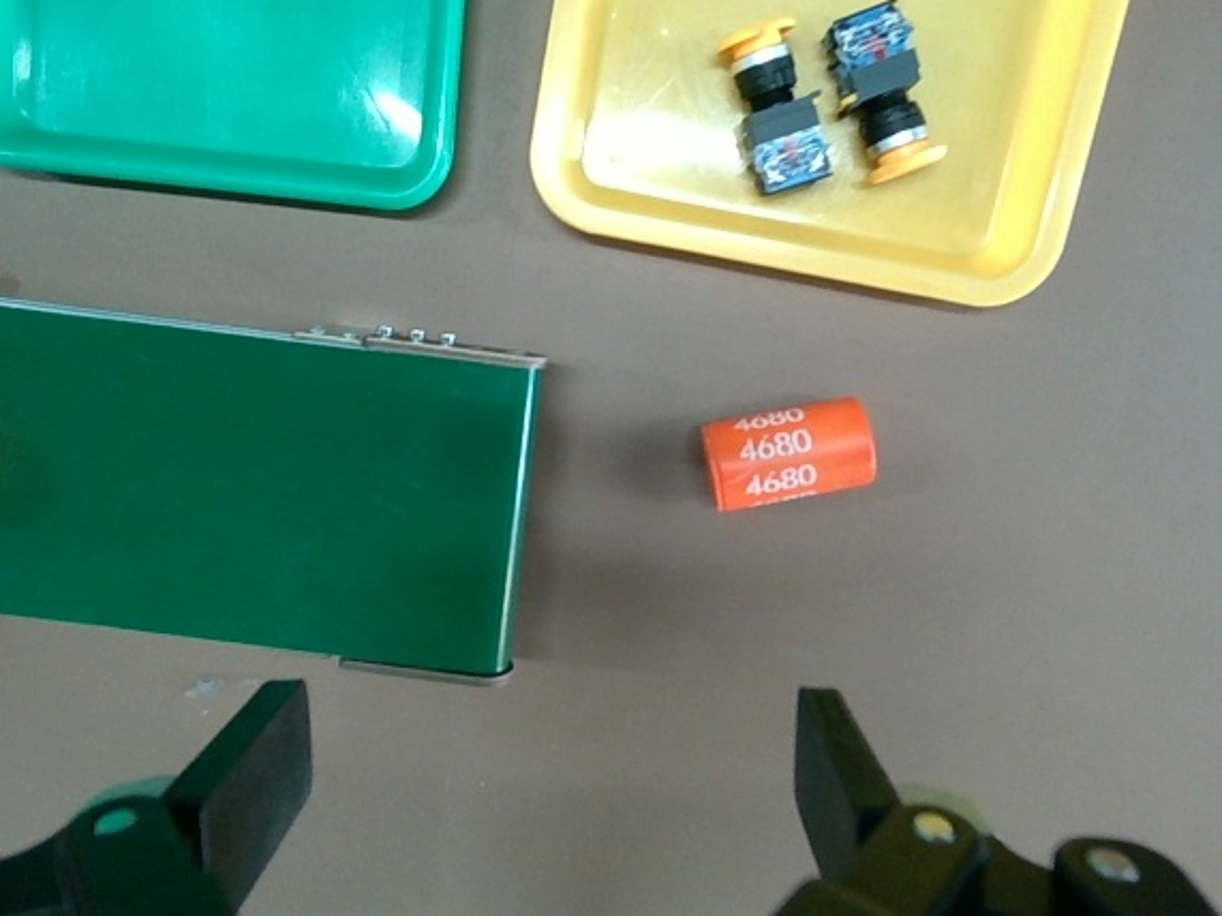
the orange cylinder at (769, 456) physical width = 4 cm
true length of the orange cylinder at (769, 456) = 8 cm
